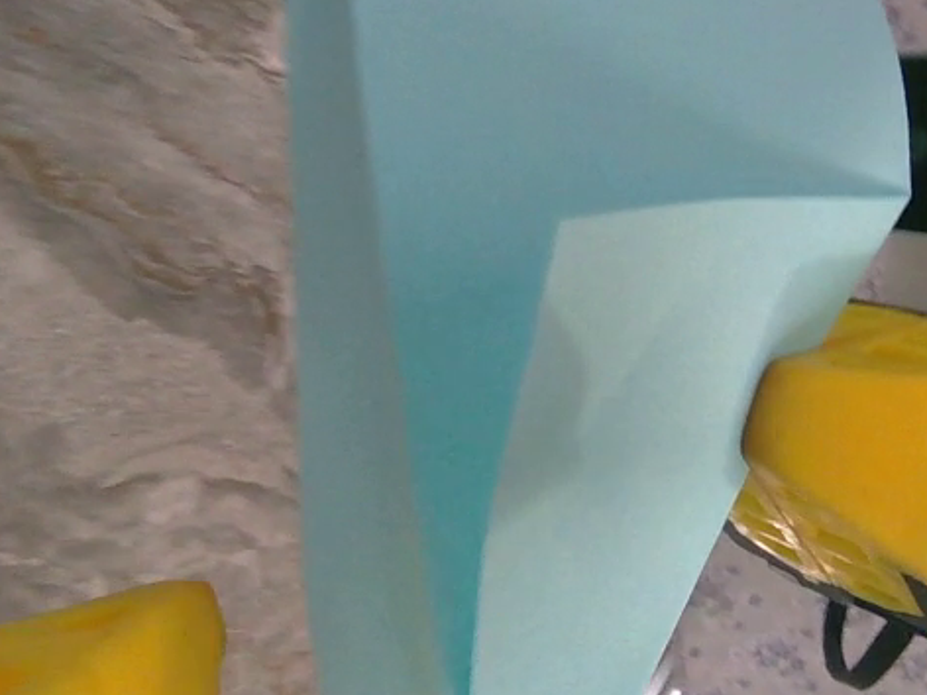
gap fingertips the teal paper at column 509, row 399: 1.3 inches.
